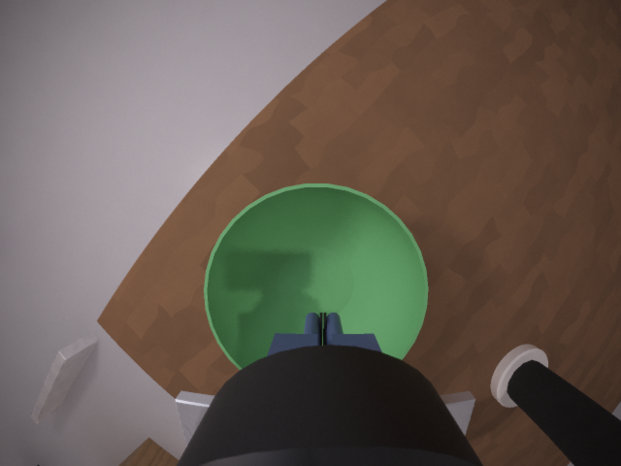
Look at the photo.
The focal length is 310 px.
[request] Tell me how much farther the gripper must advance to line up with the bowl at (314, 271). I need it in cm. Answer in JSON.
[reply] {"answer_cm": 13.6}
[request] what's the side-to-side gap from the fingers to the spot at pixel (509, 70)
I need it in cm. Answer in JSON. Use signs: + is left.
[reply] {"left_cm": -24.4}
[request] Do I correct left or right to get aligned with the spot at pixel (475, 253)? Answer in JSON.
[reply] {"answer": "right"}
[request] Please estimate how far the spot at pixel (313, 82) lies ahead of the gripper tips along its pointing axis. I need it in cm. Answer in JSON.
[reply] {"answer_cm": 14.2}
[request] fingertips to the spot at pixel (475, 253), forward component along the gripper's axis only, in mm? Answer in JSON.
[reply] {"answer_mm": 144}
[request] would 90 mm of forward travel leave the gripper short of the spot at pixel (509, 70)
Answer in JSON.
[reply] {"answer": true}
